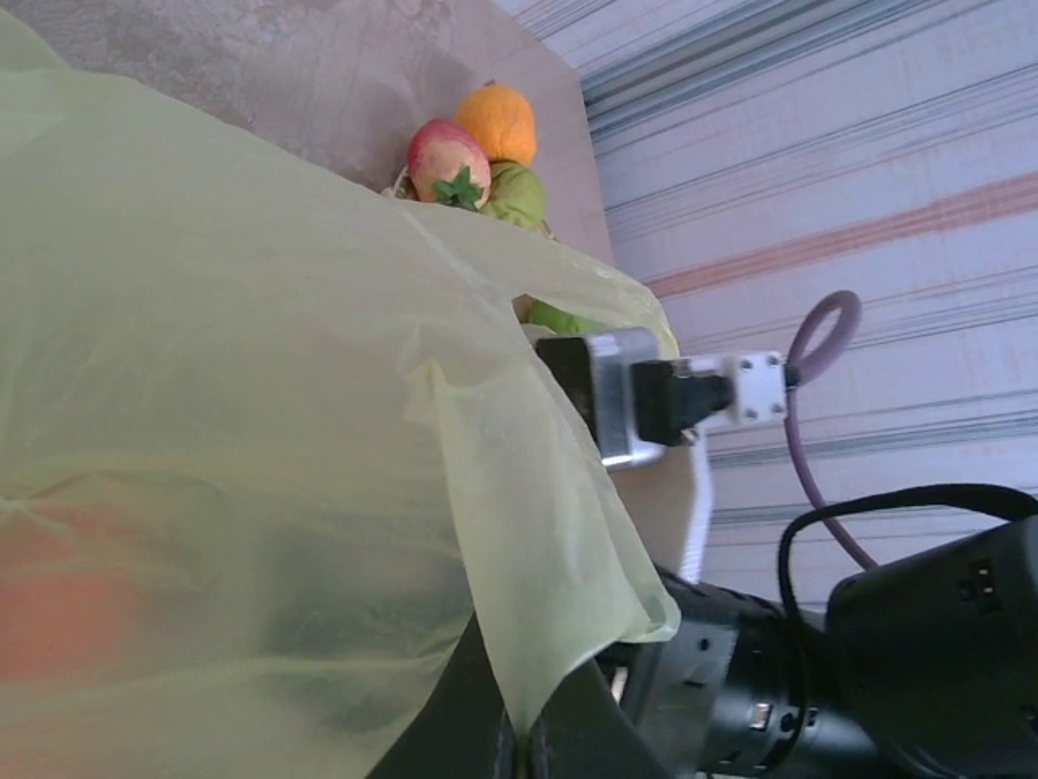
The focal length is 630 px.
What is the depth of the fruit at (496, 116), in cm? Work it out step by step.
True span ≈ 6.2 cm
Opposite edges: (475, 91), (532, 158)
Span in pixels = √((532 − 475)² + (158 − 91)²) = 88 px
Depth = focal length × true span ÷ span in pixels = 630 × 6.2 ÷ 88 = 44.4 cm
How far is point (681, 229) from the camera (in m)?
0.780
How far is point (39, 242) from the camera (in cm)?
21.3
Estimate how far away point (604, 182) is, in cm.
82.6
